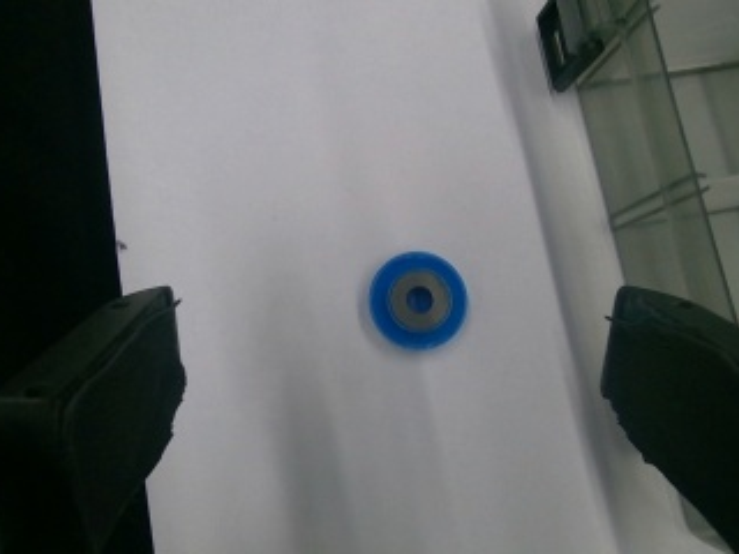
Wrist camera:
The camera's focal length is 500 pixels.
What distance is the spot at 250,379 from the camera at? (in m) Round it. about 0.15 metres
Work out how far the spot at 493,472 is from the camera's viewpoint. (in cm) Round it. about 15 centimetres
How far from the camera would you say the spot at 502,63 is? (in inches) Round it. about 7 inches
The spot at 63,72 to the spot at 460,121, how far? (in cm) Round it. about 19 centimetres
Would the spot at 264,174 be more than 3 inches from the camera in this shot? yes
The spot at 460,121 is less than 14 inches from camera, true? yes
